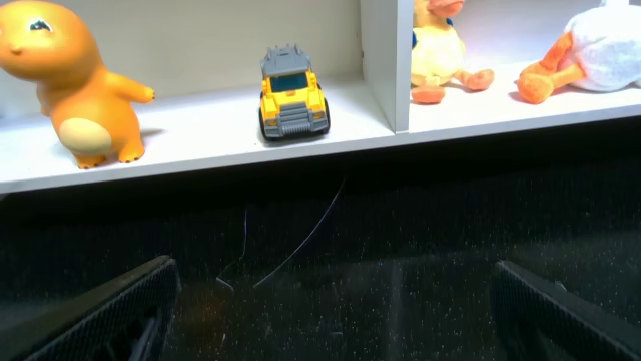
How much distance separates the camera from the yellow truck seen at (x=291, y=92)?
28.8cm.

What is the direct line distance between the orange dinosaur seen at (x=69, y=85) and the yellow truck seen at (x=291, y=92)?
18.3cm.

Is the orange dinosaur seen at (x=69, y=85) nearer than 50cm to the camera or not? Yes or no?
Yes.

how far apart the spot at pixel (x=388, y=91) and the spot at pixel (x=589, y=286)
22.8cm.

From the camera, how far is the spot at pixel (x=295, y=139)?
29.9cm.

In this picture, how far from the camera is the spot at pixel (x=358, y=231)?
33.8cm.

